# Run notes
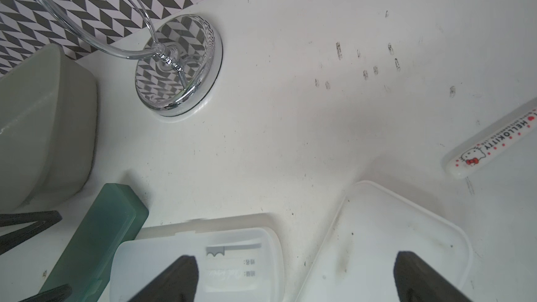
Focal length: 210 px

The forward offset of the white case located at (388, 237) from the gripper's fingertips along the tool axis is 47 millimetres.
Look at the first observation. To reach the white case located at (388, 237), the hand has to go right.
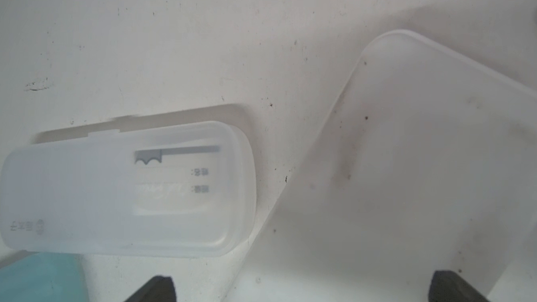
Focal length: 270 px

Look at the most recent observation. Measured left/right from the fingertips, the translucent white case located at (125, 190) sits 106 millimetres to the left.
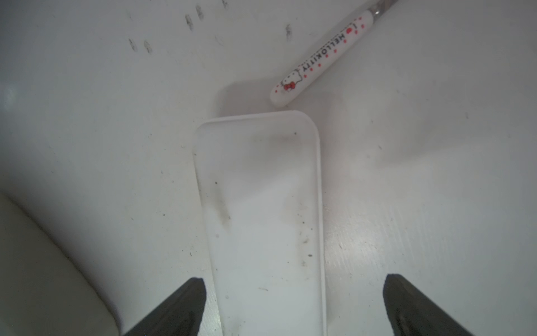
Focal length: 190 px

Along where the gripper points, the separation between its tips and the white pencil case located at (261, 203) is 52 millimetres.
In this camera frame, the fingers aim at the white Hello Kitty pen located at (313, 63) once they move up.
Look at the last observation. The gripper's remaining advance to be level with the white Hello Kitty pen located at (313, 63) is 93 millimetres.
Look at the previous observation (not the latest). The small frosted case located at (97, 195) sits 158 millimetres from the gripper's fingertips.
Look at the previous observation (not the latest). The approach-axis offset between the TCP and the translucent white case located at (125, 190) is 80 millimetres.
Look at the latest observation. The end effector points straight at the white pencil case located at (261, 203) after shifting 16 millimetres to the left and 7 millimetres up.
